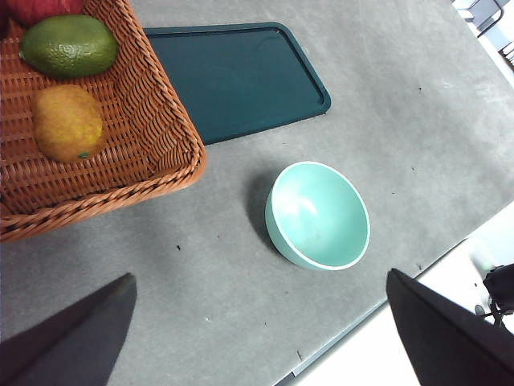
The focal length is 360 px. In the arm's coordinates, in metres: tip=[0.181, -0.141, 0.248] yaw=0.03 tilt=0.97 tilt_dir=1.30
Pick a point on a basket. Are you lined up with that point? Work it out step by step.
Basket: pixel (136, 173)
Going straight down, the gripper lands at: (155, 364)
Gap right in the picture ≈ -0.047 m
Gap up in the picture ≈ 0.165 m
Picture right, in the arm's axes = (cos(yaw), sin(yaw)) = (cos(0.03), sin(0.03)) = (1.000, 0.030)
Picture up, in the arm's axes = (-sin(yaw), cos(yaw)) = (-0.030, 1.000)
Move = gap right × picture right + gap up × picture up = -0.047 × (1.000, 0.030) + 0.165 × (-0.030, 1.000) = (-0.052, 0.164) m
Goal = tip + move = (0.181, -0.141) + (-0.052, 0.164) = (0.129, 0.023) m
Distance to move = √((-0.052)² + 0.164²) = 0.172 m
Lined up (within 0.02 m)? 0.172 ≥ 0.02, so no
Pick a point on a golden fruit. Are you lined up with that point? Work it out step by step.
Golden fruit: pixel (67, 123)
Going straight down, the gripper lands at: (155, 364)
Gap right in the picture ≈ -0.106 m
Gap up in the picture ≈ 0.165 m
Picture right, in the arm's axes = (cos(yaw), sin(yaw)) = (cos(0.03), sin(0.03)) = (1.000, 0.030)
Picture up, in the arm's axes = (-sin(yaw), cos(yaw)) = (-0.030, 1.000)
Move = gap right × picture right + gap up × picture up = -0.106 × (1.000, 0.030) + 0.165 × (-0.030, 1.000) = (-0.111, 0.162) m
Goal = tip + move = (0.181, -0.141) + (-0.111, 0.162) = (0.070, 0.021) m
Distance to move = √((-0.111)² + 0.162²) = 0.196 m
Lined up (within 0.02 m)? 0.196 ≥ 0.02, so no
